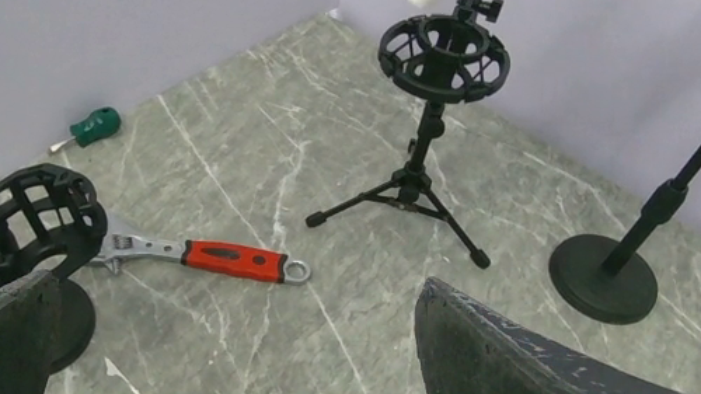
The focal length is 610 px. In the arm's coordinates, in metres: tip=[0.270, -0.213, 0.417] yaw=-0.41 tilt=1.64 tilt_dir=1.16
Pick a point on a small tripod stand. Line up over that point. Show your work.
Small tripod stand: pixel (443, 58)
Where the gripper would land: below the picture
Error right in the picture ~ 0.141 m
Error up in the picture ~ 0.293 m
Picture right, in the arm's axes = (cos(yaw), sin(yaw)) = (cos(-0.41), sin(-0.41)) = (0.917, -0.399)
Picture up, in the arm's axes = (-sin(yaw), cos(yaw)) = (0.399, 0.917)
Move = error right * picture right + error up * picture up = 0.141 * (0.917, -0.399) + 0.293 * (0.399, 0.917) = (0.246, 0.212) m
New position = tip + move = (0.270, -0.213) + (0.246, 0.212) = (0.516, -0.001) m
Distance to move = sqrt(0.246**2 + 0.212**2) = 0.325 m
Lined up to begin with (within 0.02 m)? 0.325 >= 0.02, so no
